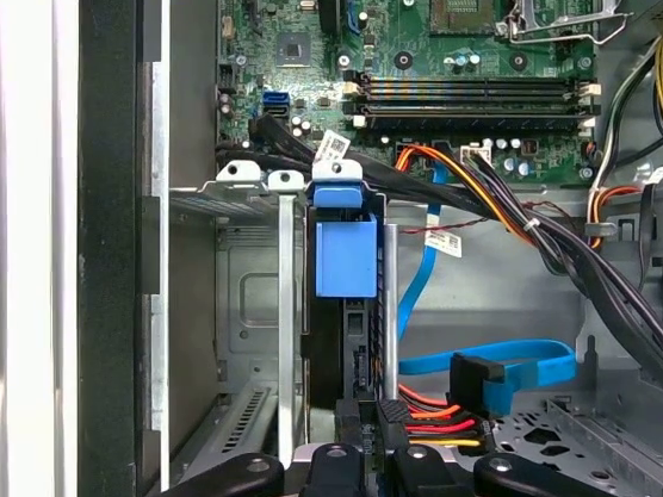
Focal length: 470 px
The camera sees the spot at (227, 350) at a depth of 32 cm.
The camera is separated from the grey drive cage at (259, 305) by 32 cm.
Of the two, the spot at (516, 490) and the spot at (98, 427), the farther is the spot at (98, 427).
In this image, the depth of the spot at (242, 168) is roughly 16 cm.
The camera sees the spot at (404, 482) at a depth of 10 cm.
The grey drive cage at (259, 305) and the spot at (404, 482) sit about 23 cm from each other.
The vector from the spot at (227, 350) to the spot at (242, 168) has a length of 19 cm.
